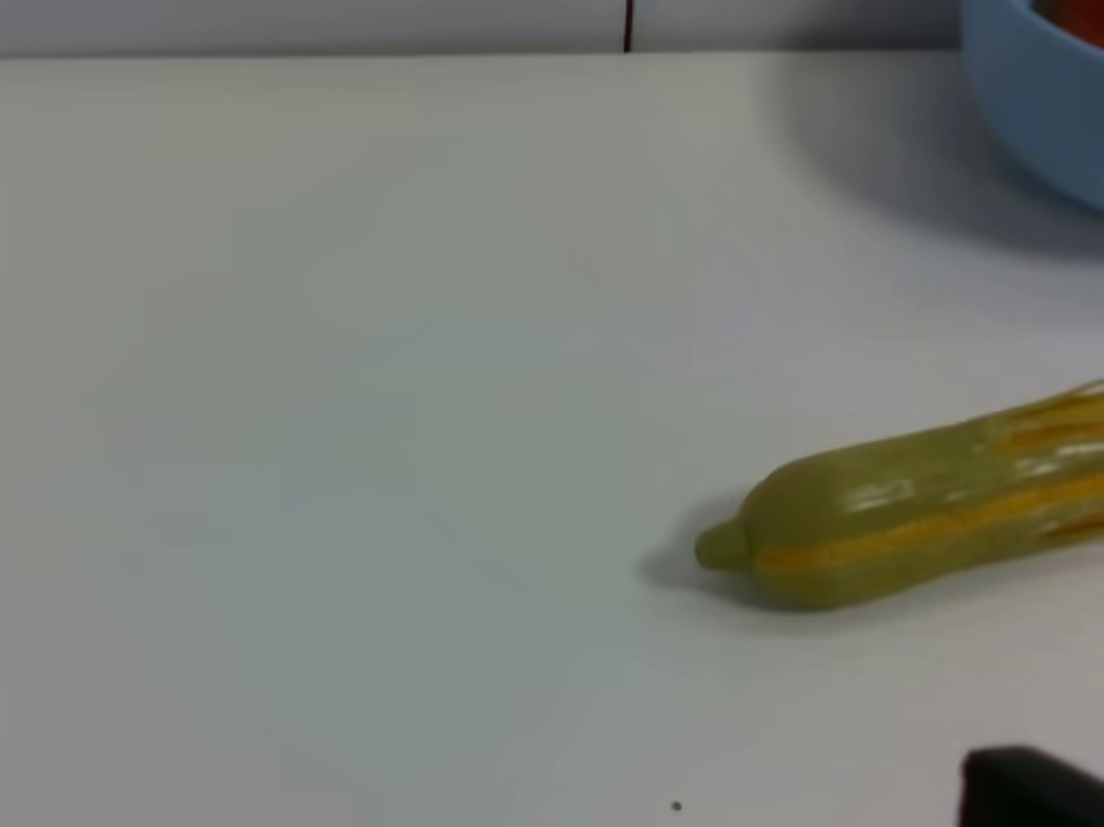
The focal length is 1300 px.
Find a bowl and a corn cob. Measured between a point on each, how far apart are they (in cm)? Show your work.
Bowl: pixel (1042, 97), depth ≈ 46.8 cm
Corn cob: pixel (920, 523), depth ≈ 35.6 cm
Gap across the image ≈ 17.3 cm
Depth gap = 46.8 − 35.6 = 11.2 cm
Straight-line distance = √(gap across the image² + depth gap²) = √(17.3² + 11.2²) = 20.6 cm
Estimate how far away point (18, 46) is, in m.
0.620
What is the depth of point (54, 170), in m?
0.553
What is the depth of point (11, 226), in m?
0.526
